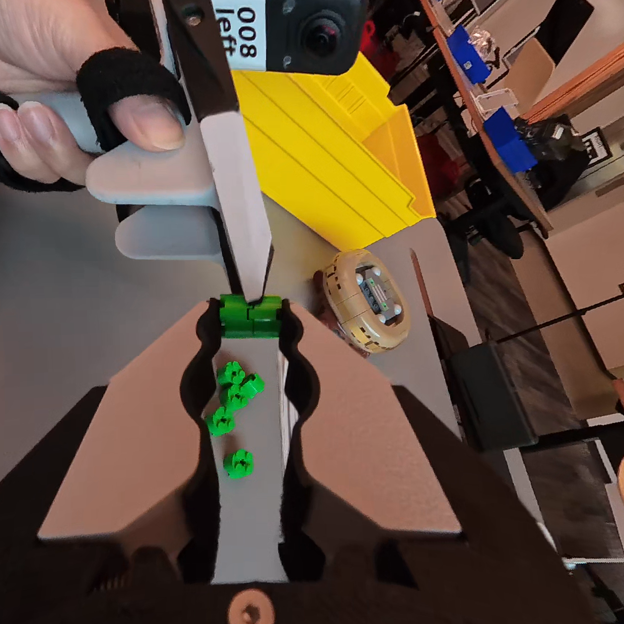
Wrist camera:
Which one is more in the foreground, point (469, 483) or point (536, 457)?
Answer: Point (469, 483).
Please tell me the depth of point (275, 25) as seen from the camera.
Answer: About 206 millimetres.
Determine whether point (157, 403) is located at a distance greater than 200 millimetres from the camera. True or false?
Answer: False.
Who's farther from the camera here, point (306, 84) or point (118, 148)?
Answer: Point (306, 84).
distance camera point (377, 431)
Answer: About 83 millimetres.
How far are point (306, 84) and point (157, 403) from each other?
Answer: About 517 millimetres.
